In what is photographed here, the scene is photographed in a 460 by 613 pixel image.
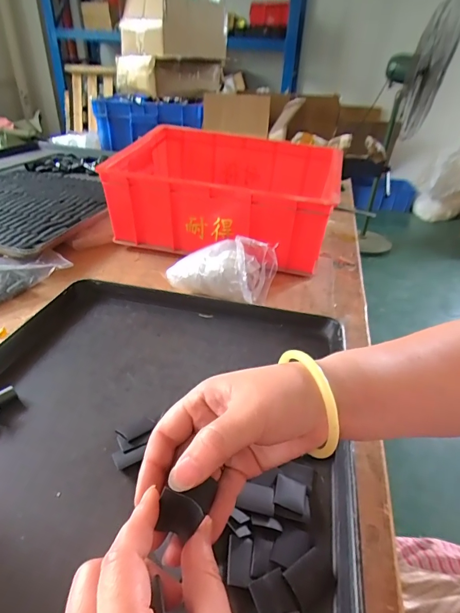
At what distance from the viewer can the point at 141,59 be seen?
4.257 feet

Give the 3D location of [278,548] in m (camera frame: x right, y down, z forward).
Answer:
(0.036, 0.181, 0.279)

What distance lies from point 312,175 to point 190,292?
1.440ft

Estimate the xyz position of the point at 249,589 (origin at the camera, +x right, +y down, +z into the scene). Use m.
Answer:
(0.013, 0.192, 0.254)

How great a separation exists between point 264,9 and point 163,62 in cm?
124.8

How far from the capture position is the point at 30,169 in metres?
1.01

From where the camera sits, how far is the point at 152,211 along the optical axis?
2.128ft

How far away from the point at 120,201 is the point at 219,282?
0.845 feet

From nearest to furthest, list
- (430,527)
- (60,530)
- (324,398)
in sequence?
(324,398)
(60,530)
(430,527)

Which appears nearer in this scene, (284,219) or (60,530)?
(60,530)

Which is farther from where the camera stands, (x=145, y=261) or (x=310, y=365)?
(x=145, y=261)

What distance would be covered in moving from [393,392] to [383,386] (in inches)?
0.44

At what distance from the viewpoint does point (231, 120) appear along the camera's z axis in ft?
4.17

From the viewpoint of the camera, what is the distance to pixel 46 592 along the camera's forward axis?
25.6cm

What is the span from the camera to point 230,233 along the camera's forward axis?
0.64m

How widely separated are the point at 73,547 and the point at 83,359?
0.21 meters

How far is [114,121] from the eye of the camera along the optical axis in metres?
1.33

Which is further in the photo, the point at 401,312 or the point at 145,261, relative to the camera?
the point at 401,312

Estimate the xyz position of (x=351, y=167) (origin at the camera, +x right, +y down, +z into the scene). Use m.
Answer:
(0.378, -0.433, 1.161)

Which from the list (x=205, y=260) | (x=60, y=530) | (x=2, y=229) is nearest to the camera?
(x=60, y=530)

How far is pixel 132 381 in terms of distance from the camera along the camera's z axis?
0.42m

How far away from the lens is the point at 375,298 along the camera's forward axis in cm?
199.6

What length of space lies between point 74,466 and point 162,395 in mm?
108
